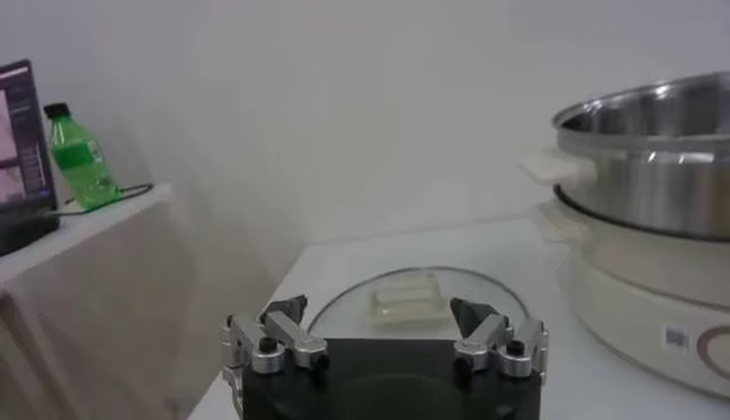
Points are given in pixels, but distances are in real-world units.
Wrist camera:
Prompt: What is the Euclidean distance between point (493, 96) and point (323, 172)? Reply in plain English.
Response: About 339 millimeters.

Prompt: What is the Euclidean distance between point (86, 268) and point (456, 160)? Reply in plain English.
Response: About 969 millimeters.

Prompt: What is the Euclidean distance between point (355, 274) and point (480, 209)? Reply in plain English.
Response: About 268 millimeters.

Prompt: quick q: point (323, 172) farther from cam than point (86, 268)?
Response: Nope

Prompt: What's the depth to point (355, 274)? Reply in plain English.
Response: 638 millimeters or so.

